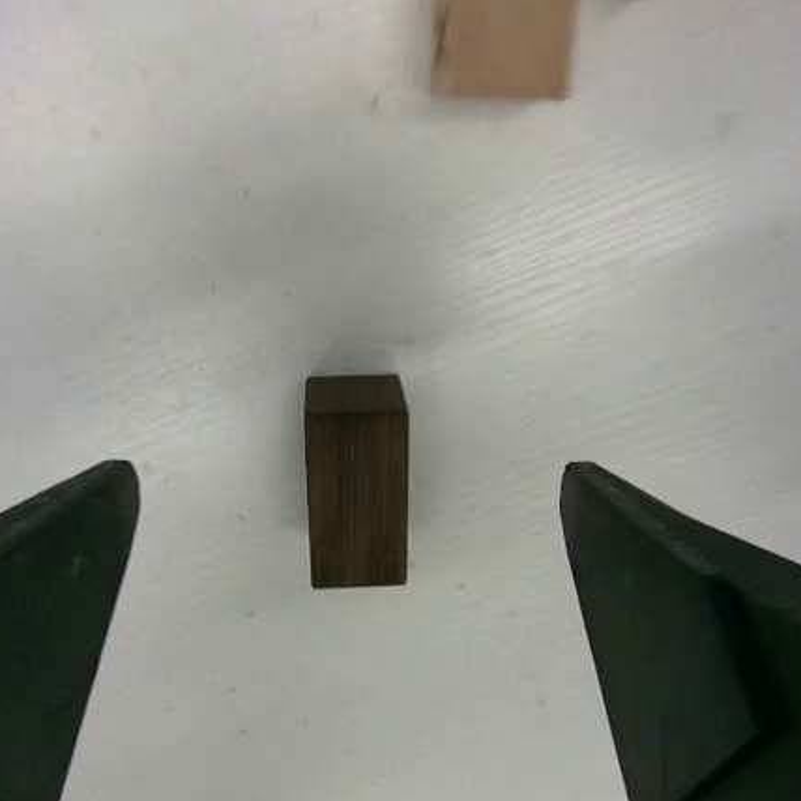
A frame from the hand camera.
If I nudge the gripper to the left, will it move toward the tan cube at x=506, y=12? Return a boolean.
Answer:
false
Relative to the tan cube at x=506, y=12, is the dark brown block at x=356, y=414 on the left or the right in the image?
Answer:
left
